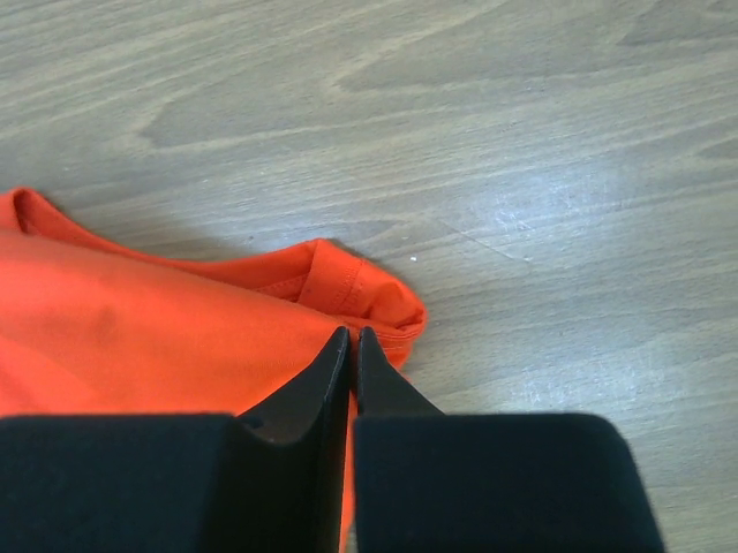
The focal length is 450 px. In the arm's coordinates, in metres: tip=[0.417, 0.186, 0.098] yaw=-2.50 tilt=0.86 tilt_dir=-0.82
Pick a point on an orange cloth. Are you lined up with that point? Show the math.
Orange cloth: at (113, 328)
Going straight down, the gripper lands at: (379, 315)
Gap right in the picture ≈ -0.103 m
Gap up in the picture ≈ -0.001 m
Picture right, in the arm's axes = (cos(yaw), sin(yaw)) = (cos(-2.50), sin(-2.50)) = (-0.801, -0.598)
Picture up, in the arm's axes = (-sin(yaw), cos(yaw)) = (0.598, -0.801)
Move = gap right × picture right + gap up × picture up = -0.103 × (-0.801, -0.598) + (-0.001) × (0.598, -0.801) = (0.082, 0.062) m
Goal = tip + move = (0.417, 0.186) + (0.082, 0.062) = (0.499, 0.248) m
Distance to move = √(0.082² + 0.062²) = 0.103 m
Lined up (within 0.02 m)? 0.103 ≥ 0.02, so no
